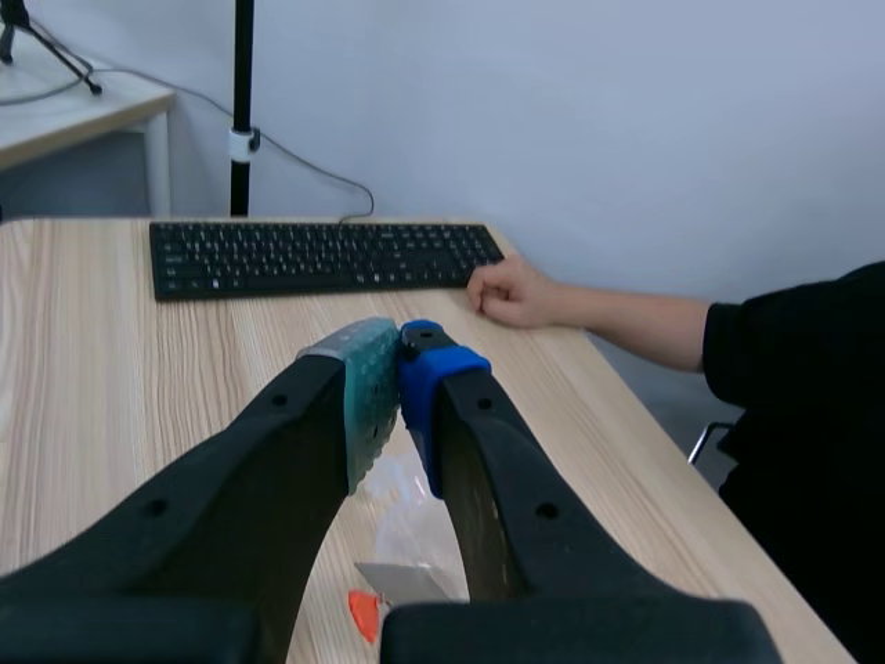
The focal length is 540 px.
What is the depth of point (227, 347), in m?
0.495
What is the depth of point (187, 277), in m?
0.530
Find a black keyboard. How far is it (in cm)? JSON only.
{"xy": [318, 255], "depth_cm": 60.9}
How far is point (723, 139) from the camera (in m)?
0.662
